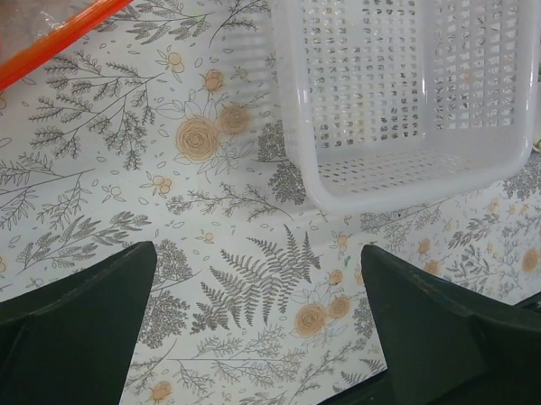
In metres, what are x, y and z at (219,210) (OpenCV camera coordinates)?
(-0.050, 0.008, 0.343)

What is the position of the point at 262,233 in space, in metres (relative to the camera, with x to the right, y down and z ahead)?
(-0.008, 0.032, 0.365)

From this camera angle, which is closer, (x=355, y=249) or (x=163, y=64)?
(x=163, y=64)

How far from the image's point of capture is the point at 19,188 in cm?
27.1

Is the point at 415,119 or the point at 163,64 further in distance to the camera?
the point at 415,119

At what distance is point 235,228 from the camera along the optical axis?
352 mm

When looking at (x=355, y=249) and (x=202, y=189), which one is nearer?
(x=202, y=189)

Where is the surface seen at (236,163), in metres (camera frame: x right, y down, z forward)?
(-0.033, -0.037, 0.344)

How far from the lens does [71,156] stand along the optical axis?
0.284 metres

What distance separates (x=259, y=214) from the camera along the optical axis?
36.2cm

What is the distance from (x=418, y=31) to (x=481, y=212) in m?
0.265

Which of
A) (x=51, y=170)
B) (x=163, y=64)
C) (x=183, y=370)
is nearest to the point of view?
(x=51, y=170)

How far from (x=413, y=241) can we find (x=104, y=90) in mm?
387

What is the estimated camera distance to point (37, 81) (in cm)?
26.8

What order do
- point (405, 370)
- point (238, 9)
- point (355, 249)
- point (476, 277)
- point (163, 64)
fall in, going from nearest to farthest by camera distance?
point (405, 370), point (163, 64), point (238, 9), point (355, 249), point (476, 277)

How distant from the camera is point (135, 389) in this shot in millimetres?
331

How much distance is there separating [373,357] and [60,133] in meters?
0.435

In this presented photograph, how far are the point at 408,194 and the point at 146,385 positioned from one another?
30.3 centimetres

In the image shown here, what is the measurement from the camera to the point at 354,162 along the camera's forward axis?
0.398 meters

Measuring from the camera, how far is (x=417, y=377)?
0.096 metres

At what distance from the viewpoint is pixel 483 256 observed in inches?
20.46

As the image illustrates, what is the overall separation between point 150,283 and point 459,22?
0.413 m

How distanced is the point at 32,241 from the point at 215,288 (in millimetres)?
166
